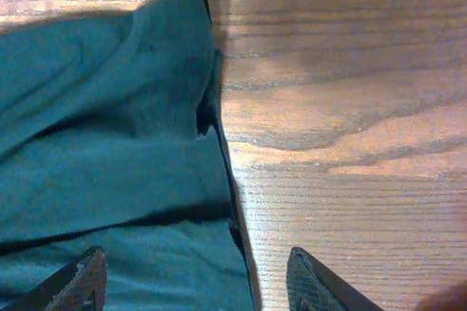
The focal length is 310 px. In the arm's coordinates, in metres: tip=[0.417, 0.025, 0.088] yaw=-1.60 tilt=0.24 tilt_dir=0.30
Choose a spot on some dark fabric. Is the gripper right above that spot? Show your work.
Dark fabric: pixel (62, 154)
Where the gripper would land: (209, 183)
Offset right in the image: about -0.095 m
Offset up in the image: about 0.016 m
Image right, in the arm's axes = (cos(yaw), sin(yaw)) = (cos(-1.60), sin(-1.60)) = (-0.029, -1.000)
Image up, in the arm's axes = (-sin(yaw), cos(yaw)) = (1.000, -0.029)
Move = offset right * image right + offset up * image up = -0.095 * (-0.029, -1.000) + 0.016 * (1.000, -0.029) = (0.019, 0.095) m
Target = tip + move = (0.417, 0.025) + (0.019, 0.095) = (0.436, 0.120) m
Distance to move = sqrt(0.019^2 + 0.095^2) = 0.097 m
Lined up (within 0.02 m)? 0.097 >= 0.02, so no
